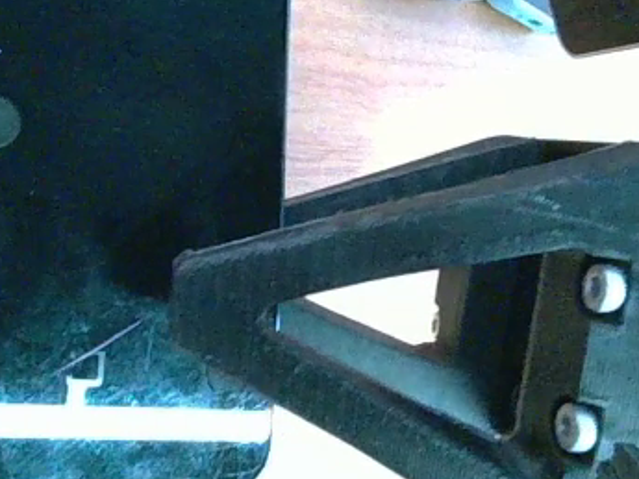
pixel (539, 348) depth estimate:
118 mm
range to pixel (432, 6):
235 mm
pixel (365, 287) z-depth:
231 mm
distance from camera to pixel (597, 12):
146 mm
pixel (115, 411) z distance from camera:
140 mm
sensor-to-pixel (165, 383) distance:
147 mm
